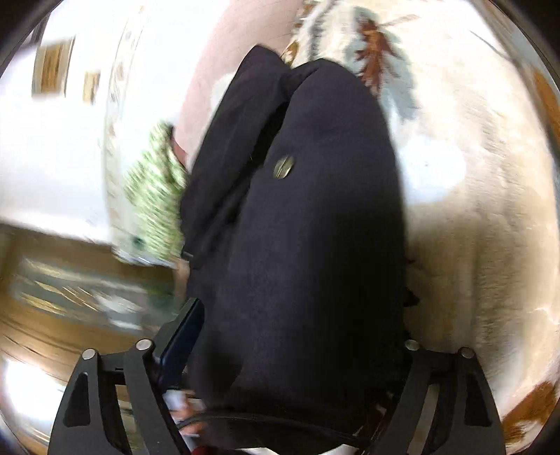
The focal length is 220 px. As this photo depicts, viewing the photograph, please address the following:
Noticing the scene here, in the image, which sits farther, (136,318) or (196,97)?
(136,318)

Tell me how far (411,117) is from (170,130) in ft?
2.96

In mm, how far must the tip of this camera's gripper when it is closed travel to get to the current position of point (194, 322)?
54

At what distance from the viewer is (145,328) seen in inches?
40.55

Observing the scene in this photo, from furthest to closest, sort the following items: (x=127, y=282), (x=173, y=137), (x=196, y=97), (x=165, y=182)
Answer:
(x=127, y=282) > (x=173, y=137) > (x=165, y=182) > (x=196, y=97)

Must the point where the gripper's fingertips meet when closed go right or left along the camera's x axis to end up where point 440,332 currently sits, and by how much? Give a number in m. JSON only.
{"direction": "right", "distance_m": 0.073}

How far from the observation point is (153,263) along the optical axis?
1160 mm

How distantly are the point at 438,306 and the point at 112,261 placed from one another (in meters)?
1.55

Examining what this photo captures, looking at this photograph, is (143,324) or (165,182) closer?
(165,182)

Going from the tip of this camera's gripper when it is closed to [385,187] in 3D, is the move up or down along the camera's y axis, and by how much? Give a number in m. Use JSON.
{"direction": "up", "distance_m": 0.065}

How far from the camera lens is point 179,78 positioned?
1.978 ft

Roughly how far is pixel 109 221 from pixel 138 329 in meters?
0.73

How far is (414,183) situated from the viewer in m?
0.10

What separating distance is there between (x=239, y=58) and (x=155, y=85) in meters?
0.47

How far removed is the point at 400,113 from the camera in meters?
0.10

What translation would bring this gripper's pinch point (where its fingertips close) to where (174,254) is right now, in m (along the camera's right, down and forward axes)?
(-0.473, 0.027, 0.783)

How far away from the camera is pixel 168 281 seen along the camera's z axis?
4.113 feet

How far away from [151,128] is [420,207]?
102.8cm

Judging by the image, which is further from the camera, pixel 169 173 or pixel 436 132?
pixel 169 173

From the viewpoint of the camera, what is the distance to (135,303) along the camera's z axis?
3.535 feet

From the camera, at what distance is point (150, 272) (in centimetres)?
121.1

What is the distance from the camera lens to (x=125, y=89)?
55.6 cm

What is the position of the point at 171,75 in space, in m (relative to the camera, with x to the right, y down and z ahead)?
(-0.412, -0.647, 0.580)

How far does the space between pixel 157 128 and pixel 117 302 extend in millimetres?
1022

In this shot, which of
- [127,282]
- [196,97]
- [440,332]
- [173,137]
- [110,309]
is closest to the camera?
[440,332]

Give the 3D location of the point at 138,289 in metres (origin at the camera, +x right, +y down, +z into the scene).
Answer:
(-0.873, 0.309, 1.134)

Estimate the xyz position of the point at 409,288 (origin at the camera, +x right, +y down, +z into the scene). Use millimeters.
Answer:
(66, 24, 90)
